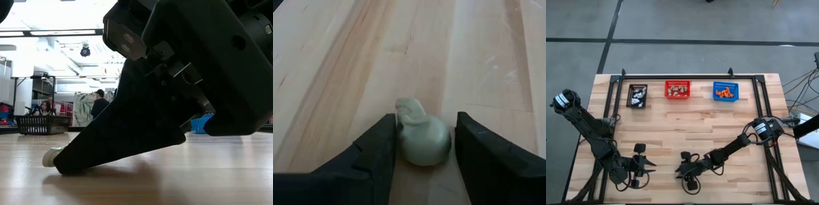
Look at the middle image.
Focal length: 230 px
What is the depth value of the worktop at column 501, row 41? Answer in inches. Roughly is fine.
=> 6 in
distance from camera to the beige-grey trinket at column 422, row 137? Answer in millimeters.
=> 96 mm
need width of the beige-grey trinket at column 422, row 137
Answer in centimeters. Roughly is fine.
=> 2 cm
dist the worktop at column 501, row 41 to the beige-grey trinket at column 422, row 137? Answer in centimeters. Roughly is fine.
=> 9 cm
